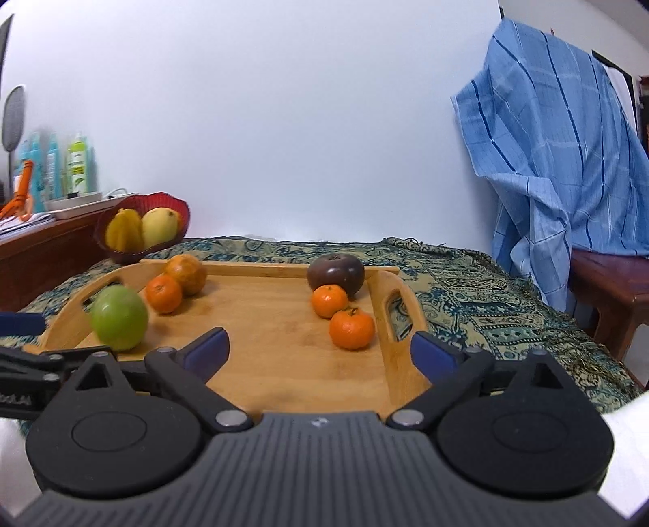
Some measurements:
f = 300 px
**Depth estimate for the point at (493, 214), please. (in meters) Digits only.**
0.729

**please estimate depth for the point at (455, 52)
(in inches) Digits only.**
23.8

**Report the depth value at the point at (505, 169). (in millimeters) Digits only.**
594

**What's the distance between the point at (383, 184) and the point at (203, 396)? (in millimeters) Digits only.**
719

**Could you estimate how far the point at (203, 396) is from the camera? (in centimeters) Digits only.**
6.4

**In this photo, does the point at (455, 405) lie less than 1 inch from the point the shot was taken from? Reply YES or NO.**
NO

